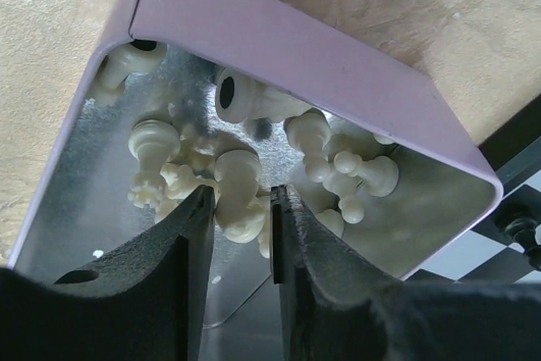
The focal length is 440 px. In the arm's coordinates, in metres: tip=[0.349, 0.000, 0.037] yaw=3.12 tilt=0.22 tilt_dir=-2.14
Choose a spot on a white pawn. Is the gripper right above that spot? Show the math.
White pawn: pixel (155, 139)
Where the gripper would land: (246, 178)
Offset right in the image ≈ -0.029 m
Offset up in the image ≈ 0.016 m
Image right, in the arm's axes = (cos(yaw), sin(yaw)) = (cos(3.12), sin(3.12)) = (-1.000, 0.022)
Image up, in the arm's axes = (-sin(yaw), cos(yaw)) = (-0.022, -1.000)
Move = offset right × image right + offset up × image up = -0.029 × (-1.000, 0.022) + 0.016 × (-0.022, -1.000) = (0.029, -0.017) m
Goal = tip + move = (0.349, 0.000) + (0.029, -0.017) = (0.378, -0.017) m
Length of the move = √(0.029² + (-0.017)²) = 0.034 m
Lined up (within 0.02 m)? 0.034 ≥ 0.02, so no
